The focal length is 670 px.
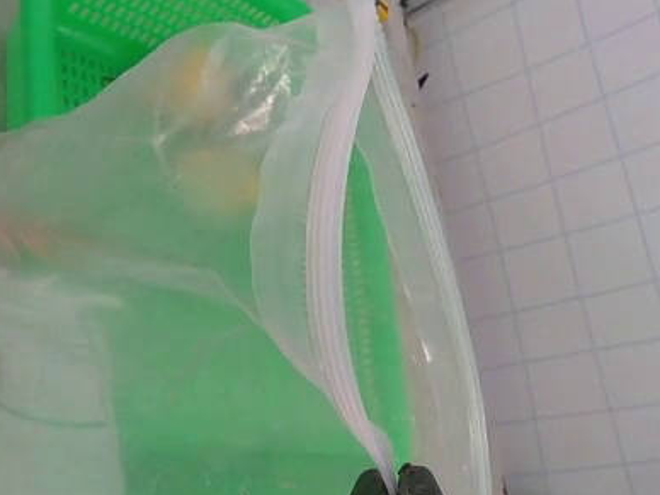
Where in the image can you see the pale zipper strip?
[329, 254]

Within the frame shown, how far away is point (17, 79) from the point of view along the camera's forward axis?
330 millimetres

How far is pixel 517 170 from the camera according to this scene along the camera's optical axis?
823 mm

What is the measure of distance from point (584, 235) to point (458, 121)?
0.754 ft

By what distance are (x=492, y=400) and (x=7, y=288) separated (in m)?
0.648

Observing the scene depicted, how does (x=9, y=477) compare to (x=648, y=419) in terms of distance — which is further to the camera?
(x=648, y=419)

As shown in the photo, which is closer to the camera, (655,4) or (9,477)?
(9,477)

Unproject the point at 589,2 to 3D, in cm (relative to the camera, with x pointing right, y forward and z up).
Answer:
(30.7, 77.4, 29.0)

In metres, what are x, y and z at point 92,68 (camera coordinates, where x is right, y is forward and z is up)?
(-0.157, 0.462, 0.119)

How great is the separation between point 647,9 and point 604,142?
15.3 cm

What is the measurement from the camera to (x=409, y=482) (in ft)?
0.276

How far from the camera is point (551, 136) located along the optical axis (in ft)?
2.613

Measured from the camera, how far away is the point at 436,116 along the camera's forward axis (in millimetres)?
902

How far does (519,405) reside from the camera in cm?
80.6

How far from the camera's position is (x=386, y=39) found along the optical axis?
812 mm

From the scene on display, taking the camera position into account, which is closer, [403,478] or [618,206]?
[403,478]

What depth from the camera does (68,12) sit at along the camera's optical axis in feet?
1.449

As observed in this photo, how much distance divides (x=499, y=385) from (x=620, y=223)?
0.248 meters
